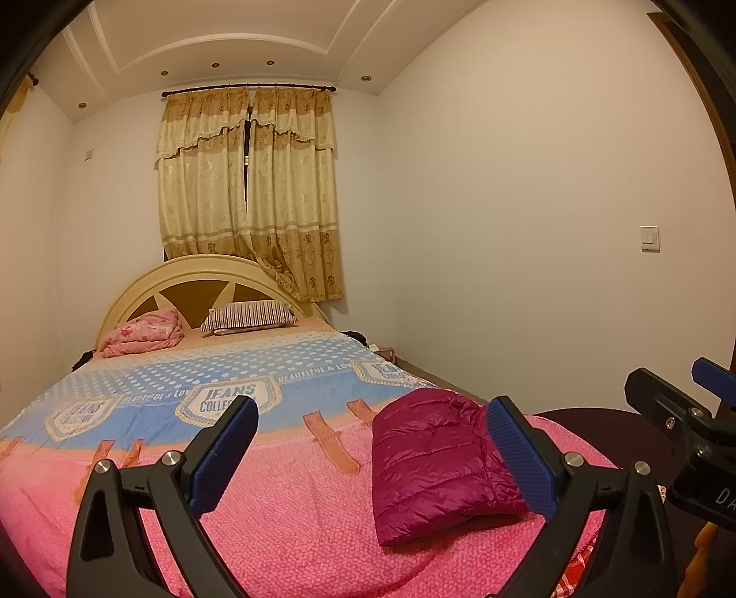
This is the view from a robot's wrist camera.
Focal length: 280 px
Input: Point (221, 120) vs point (169, 345): how much deeper into the scene is the first?
Output: About 0.8 ft.
Input: Looking at this photo, would you say point (320, 152) is nearer to the camera than point (237, 387)? Reply YES or NO.
Output: NO.
Input: please estimate depth for point (173, 421)
Output: About 1.9 ft.
Input: Verify: point (396, 164) has smaller depth from the camera than point (414, 497). Reply YES or NO.
Output: NO.
